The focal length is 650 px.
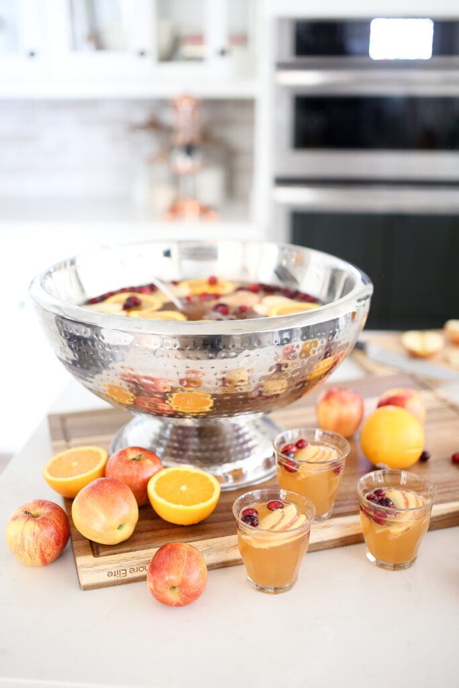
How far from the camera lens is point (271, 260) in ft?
3.84

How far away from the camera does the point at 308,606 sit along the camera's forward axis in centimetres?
70

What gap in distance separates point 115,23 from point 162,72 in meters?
0.25

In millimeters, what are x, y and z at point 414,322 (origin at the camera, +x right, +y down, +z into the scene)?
(693, -82, 2449)

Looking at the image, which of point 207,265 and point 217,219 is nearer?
point 207,265

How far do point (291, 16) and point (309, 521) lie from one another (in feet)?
6.30

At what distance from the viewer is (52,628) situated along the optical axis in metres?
0.67

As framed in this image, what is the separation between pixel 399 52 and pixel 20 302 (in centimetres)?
169

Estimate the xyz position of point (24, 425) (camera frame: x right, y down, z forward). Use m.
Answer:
(-0.60, 0.24, 1.91)

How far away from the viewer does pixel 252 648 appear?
64cm

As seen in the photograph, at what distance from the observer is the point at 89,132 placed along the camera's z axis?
308 cm

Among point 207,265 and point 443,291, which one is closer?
point 207,265

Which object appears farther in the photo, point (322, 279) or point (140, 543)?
point (322, 279)

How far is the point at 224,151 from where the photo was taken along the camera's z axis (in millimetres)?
3062

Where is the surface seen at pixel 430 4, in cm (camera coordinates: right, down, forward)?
(66, -112, 214)

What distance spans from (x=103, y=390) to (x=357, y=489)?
335mm

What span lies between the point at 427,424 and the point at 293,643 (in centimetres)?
51

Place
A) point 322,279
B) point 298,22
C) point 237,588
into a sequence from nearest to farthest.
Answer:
point 237,588 < point 322,279 < point 298,22

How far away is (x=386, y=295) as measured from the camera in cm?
242

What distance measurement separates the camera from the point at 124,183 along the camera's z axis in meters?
3.14

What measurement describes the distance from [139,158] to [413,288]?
57.5 inches

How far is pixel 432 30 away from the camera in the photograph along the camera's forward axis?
2172 mm

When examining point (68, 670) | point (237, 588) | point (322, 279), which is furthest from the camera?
point (322, 279)
